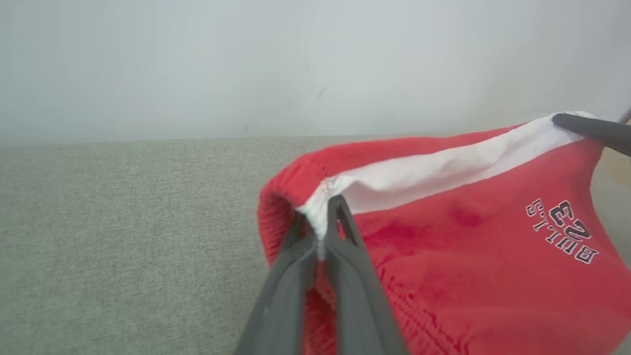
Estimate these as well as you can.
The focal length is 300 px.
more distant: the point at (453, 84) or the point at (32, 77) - The point at (453, 84).
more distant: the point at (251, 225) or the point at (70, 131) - The point at (70, 131).
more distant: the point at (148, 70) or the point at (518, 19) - The point at (518, 19).
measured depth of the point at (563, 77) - 29.3 inches.
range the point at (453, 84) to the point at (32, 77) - 26.3 inches.
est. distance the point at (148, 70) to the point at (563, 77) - 37.0 inches.
